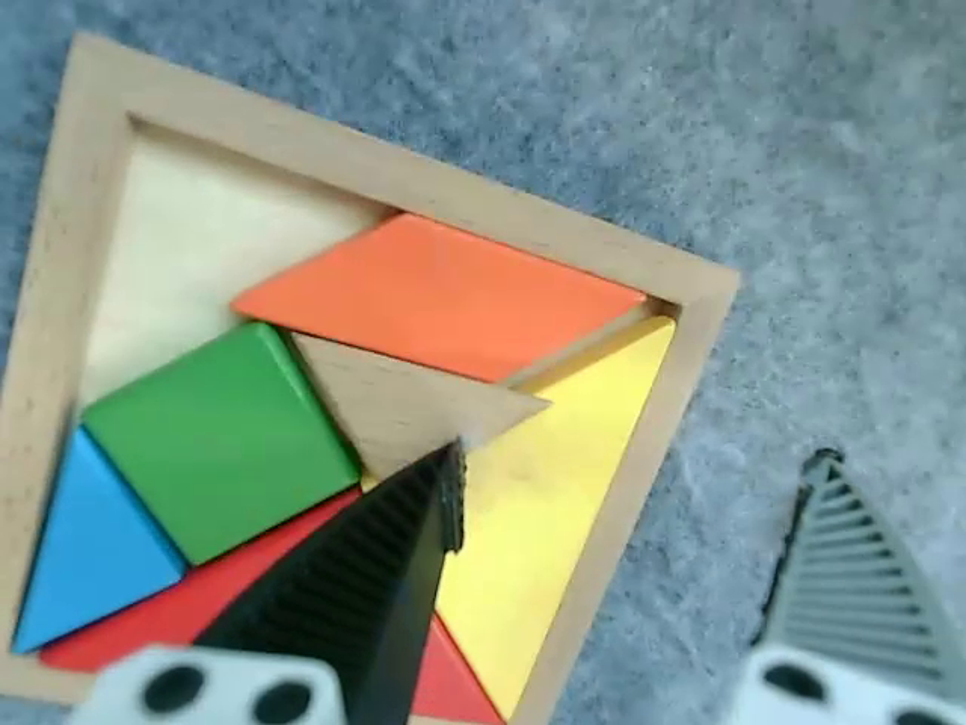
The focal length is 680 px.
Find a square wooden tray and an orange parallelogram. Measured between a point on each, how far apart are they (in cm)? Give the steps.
Square wooden tray: pixel (455, 180), depth ≈ 11.6 cm
Orange parallelogram: pixel (439, 295), depth ≈ 12.2 cm
Offset in the image plane ≈ 1.9 cm
Depth offset = 12.2 - 11.6 = 0.6 cm
Total distance = √(offset in the image plane² + depth offset²) = √(1.9² + 0.6²) = 2.0 cm
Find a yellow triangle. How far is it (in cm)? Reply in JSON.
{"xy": [551, 500], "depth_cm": 13.7}
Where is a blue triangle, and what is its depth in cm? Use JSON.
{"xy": [91, 535], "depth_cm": 12.2}
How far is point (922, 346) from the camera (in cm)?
15.5
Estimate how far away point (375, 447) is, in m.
0.13
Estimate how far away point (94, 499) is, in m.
0.12
